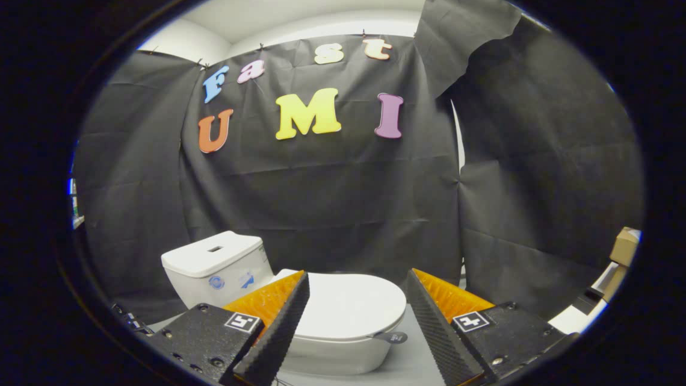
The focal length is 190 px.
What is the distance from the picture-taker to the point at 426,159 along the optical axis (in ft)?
3.24

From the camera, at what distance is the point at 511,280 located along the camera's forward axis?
43.0 centimetres

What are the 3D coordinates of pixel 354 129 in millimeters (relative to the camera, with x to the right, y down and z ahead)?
(62, -417, 1062)

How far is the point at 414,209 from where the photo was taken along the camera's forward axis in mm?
1069

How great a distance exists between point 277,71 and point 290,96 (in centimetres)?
31.7

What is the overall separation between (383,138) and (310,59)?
0.88 m

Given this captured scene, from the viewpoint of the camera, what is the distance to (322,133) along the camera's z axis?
1.08 m

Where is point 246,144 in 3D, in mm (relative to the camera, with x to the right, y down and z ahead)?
(-648, -371, 1138)

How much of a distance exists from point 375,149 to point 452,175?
46.1 cm

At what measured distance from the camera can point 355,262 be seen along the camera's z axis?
1.18 metres

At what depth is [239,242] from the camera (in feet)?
2.04

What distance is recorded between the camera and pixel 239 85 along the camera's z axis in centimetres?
108.6

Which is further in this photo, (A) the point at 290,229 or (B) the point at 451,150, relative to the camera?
(A) the point at 290,229

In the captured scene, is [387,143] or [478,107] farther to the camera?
[387,143]

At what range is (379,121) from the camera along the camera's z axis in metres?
1.05

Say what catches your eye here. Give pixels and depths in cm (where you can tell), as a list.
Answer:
- grey floor [407,370]
- toilet lid [352,307]: 44.9 cm
- white bowl [337,358]
- black cloth wall [331,208]: 113.7 cm
- cardboard box [624,247]
- white cistern [214,268]: 39.0 cm

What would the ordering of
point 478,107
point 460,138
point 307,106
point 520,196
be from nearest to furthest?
point 520,196 < point 478,107 < point 460,138 < point 307,106

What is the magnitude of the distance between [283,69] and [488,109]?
1312 millimetres
